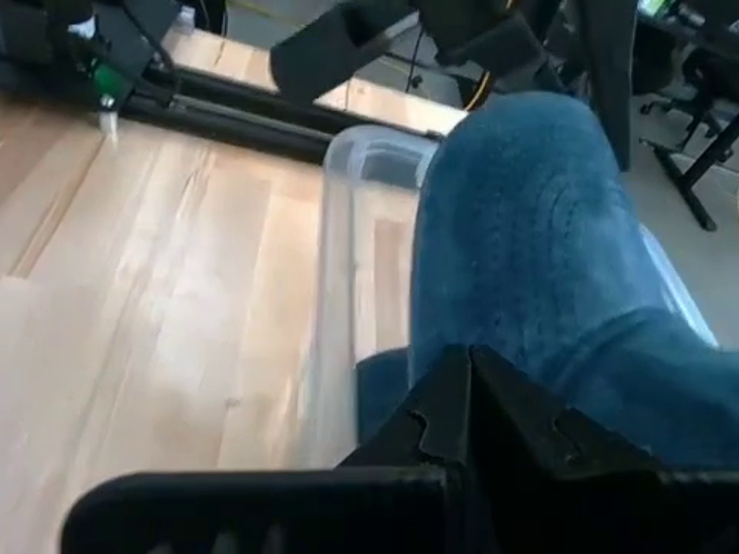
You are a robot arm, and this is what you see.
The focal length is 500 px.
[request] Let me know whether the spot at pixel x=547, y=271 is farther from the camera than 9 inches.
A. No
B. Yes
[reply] A
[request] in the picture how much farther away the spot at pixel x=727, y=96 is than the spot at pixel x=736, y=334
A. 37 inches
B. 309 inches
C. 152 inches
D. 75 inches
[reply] A
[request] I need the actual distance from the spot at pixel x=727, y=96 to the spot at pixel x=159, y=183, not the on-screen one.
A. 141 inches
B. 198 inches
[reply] A
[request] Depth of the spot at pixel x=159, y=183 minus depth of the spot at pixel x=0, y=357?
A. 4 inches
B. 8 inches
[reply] A
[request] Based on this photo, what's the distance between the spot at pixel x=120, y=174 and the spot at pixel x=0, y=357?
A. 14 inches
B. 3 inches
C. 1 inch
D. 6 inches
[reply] D
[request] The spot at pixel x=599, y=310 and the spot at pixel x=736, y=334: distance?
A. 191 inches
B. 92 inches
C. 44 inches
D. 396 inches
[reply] B
